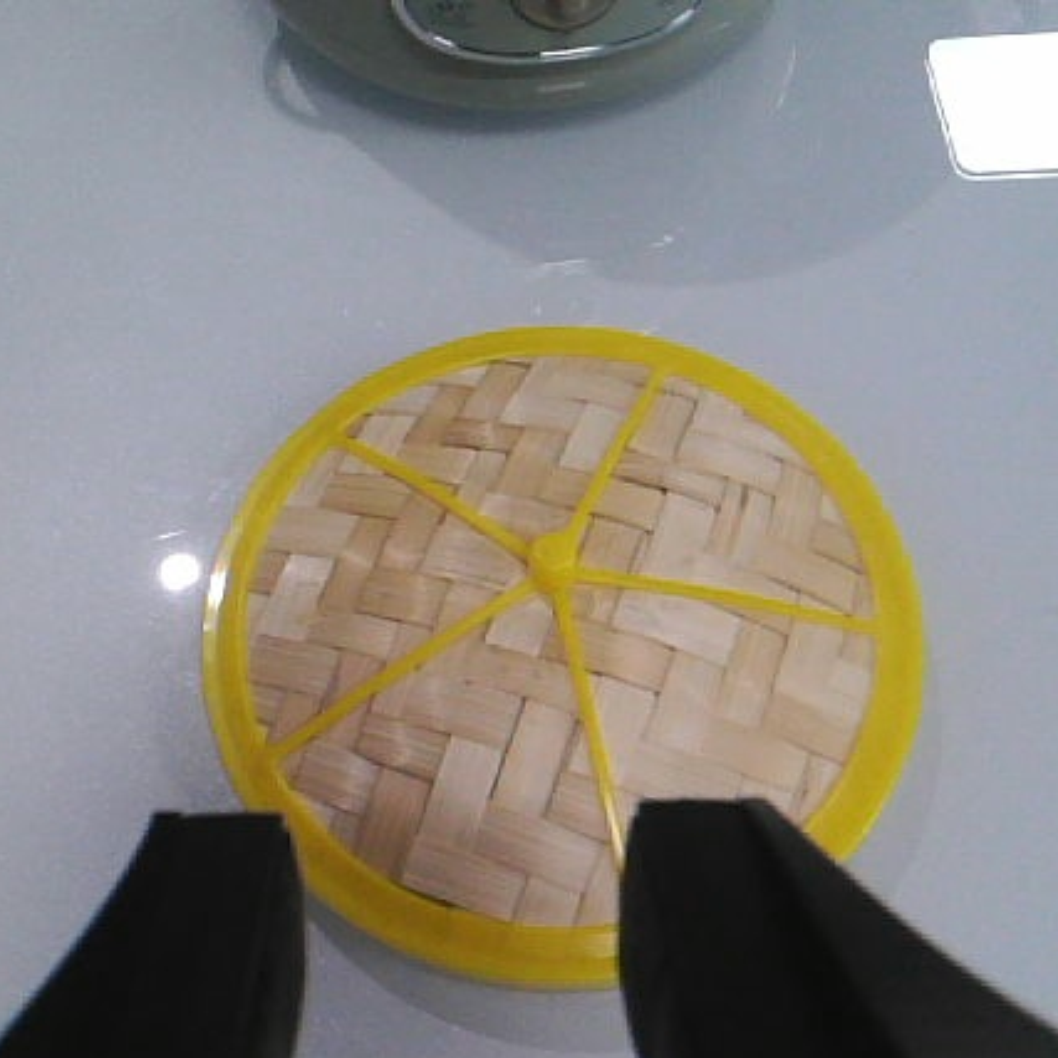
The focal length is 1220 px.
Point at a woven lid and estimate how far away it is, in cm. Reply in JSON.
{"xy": [558, 581], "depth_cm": 36.0}
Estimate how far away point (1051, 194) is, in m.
0.474
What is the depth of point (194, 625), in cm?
40.6
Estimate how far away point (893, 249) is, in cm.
46.6
